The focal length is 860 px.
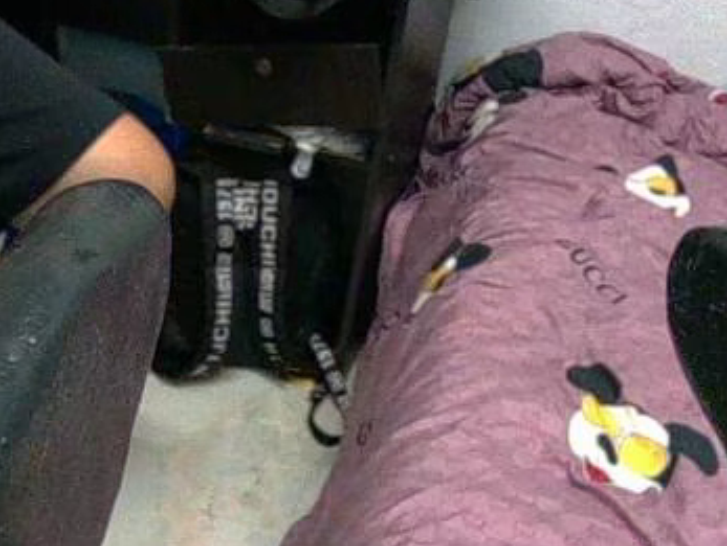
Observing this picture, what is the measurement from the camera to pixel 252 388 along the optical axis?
1255 mm

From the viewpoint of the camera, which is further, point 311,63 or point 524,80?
point 524,80

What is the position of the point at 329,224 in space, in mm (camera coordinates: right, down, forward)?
(-47, -68, 1158)

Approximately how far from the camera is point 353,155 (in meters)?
1.077

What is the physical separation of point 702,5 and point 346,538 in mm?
954

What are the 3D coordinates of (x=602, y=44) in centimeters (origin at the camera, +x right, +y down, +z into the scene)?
(35.0, -33.6, 122.1)

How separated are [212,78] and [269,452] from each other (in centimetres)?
49.9

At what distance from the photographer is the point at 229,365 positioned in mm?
1232

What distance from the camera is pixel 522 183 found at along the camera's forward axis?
100.0 centimetres

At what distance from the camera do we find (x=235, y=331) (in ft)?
3.885

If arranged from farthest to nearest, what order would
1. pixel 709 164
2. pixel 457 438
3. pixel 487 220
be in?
pixel 709 164 → pixel 487 220 → pixel 457 438

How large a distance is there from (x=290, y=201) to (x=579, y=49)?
483 mm

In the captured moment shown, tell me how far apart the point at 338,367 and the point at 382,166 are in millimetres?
315

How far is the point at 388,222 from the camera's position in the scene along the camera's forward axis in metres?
1.191

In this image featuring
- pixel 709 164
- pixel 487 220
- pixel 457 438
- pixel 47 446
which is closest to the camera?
pixel 47 446

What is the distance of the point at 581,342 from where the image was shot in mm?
778

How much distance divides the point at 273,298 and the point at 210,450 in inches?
8.44

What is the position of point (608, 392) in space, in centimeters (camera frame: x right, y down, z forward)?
(20.4, 9.8, 72.4)

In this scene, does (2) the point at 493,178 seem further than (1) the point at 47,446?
Yes

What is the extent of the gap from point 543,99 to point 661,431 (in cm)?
61.9

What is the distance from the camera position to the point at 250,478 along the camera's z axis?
1.123 metres

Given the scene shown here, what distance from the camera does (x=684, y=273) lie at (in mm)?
100

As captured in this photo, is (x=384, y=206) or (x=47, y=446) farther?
(x=384, y=206)
